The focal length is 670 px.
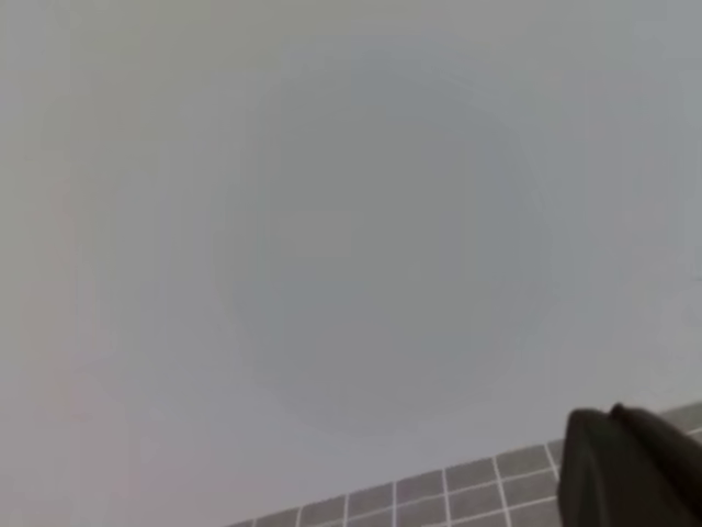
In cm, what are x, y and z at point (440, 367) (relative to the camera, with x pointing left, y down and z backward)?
(-9.2, 7.7, -61.0)

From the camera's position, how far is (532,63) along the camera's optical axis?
48.4cm

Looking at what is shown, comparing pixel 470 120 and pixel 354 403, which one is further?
pixel 354 403

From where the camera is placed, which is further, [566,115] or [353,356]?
[353,356]

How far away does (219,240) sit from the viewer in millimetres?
558

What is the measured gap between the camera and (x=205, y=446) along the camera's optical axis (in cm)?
66.3

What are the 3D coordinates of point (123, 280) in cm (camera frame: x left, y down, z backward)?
(18.7, -0.2, -57.9)

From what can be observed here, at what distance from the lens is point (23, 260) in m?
0.574

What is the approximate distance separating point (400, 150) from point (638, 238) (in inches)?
8.20

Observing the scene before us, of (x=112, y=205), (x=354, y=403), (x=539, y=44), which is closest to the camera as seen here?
(x=539, y=44)

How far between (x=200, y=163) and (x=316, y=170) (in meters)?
0.092

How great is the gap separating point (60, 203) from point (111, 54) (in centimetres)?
13.1

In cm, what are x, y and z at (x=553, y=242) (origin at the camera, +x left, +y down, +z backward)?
(-17.5, -3.4, -54.9)

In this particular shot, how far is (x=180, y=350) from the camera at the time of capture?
610 mm

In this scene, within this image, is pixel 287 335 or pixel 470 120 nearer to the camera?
pixel 470 120

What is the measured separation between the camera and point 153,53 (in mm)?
493

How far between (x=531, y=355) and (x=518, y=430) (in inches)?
3.56

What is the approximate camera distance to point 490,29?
18.66 inches

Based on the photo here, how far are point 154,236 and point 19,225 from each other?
0.112 m

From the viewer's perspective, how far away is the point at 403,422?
0.641 metres

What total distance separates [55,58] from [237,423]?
1.163 ft

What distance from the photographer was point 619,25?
0.471m

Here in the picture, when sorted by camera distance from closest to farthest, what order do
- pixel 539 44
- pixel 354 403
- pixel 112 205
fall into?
pixel 539 44 → pixel 112 205 → pixel 354 403
